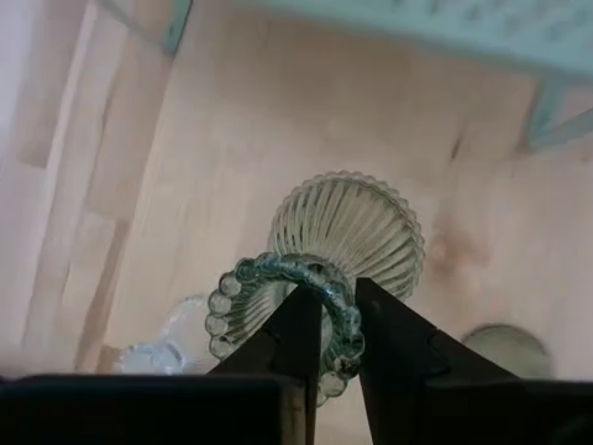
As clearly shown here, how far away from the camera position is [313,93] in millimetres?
314

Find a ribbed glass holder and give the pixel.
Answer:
(342,235)

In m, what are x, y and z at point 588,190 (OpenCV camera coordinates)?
(0.206, -0.022, 0.280)

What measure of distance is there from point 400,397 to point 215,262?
271mm

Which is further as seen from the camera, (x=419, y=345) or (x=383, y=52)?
(x=383, y=52)

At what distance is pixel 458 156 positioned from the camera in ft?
0.969

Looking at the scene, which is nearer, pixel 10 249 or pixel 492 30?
pixel 492 30

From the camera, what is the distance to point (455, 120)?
0.297 meters

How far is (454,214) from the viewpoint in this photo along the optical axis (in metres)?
0.294

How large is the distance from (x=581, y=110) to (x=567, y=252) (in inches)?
4.00

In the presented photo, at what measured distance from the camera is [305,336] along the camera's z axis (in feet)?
0.231

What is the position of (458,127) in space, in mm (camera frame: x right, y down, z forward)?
(120, -70, 296)

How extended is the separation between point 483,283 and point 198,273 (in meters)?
0.219

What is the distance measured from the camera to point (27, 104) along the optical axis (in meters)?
0.353

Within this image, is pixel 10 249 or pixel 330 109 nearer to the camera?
pixel 330 109

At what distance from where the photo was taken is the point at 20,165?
13.89 inches

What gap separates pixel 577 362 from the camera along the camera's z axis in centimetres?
27.9
